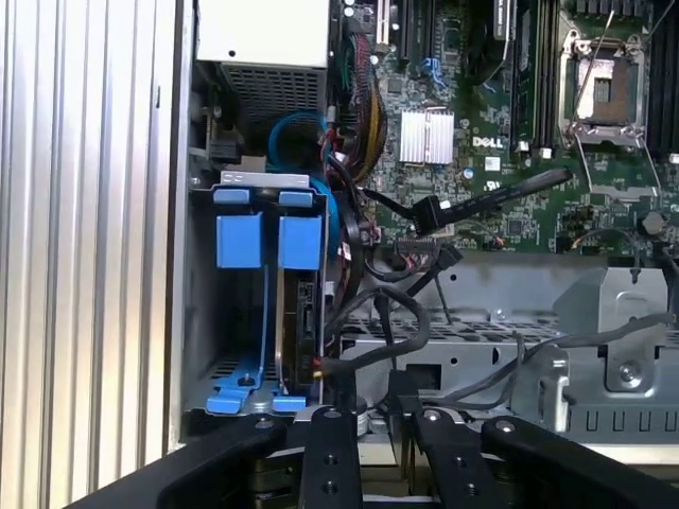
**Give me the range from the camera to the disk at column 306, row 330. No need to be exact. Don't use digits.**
Two hundred eighteen millimetres

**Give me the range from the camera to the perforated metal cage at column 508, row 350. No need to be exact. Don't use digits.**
Two hundred seventy-six millimetres

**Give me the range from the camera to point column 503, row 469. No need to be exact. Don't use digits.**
Ninety-six millimetres

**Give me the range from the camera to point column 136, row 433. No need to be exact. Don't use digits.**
Three hundred sixty-one millimetres

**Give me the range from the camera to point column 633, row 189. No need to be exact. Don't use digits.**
Three hundred thirty-two millimetres

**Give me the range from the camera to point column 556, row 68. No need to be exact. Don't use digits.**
Three hundred fifty millimetres

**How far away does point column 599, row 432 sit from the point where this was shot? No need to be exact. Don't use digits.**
Two hundred eighty-two millimetres

